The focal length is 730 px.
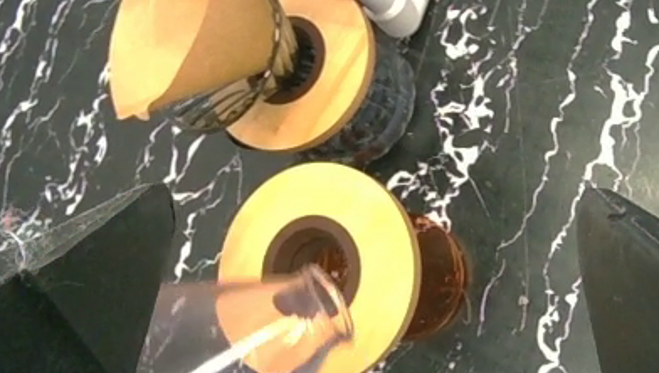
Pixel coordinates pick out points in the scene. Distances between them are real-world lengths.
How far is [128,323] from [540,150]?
410mm

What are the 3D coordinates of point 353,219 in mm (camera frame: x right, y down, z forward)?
(14, 17, 397)

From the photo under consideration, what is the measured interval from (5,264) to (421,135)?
454 millimetres

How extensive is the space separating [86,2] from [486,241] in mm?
471

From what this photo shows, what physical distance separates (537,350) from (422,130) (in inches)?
6.91

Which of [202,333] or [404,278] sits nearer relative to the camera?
[202,333]

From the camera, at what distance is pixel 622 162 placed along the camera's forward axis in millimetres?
469

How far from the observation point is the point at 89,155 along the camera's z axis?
2.276 ft

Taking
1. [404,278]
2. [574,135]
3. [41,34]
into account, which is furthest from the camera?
[41,34]

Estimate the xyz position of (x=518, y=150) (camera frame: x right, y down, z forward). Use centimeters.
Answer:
(13.4, -2.5, 50.4)

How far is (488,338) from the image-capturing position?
0.49m

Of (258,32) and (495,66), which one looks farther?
(495,66)

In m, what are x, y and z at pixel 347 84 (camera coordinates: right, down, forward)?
(0.012, -0.064, 0.454)

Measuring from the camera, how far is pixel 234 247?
431 mm

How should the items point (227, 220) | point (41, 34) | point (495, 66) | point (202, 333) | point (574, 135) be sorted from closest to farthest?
point (202, 333)
point (574, 135)
point (495, 66)
point (227, 220)
point (41, 34)

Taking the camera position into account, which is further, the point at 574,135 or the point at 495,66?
the point at 495,66

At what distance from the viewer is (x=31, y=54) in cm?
75.6

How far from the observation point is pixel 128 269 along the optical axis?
0.13 m

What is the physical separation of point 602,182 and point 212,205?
12.35 inches

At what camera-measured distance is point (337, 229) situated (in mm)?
400

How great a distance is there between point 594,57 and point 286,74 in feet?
0.71

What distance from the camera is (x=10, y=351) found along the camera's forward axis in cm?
9.6

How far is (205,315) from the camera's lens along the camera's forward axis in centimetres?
24.9
